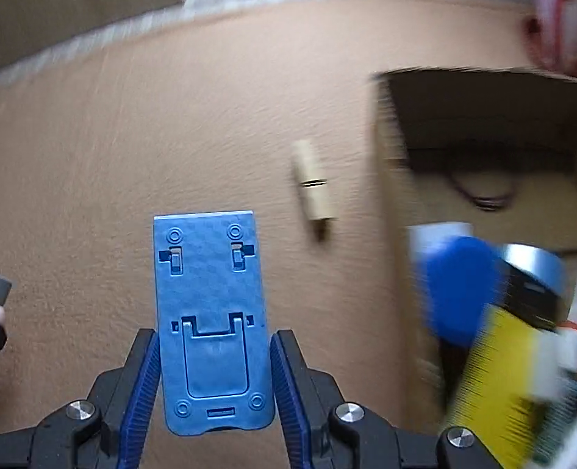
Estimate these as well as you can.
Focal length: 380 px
estimated depth of the spot at pixel <389, 291>:
202mm
the small wooden clip at <313, 189> → the carpet at <91, 186> length:
164mm
the flat blue plastic stand at <210, 315> observed depth:
118mm
which nearer the carpet at <91, 186> vs the open cardboard box at <396, 162>:
the open cardboard box
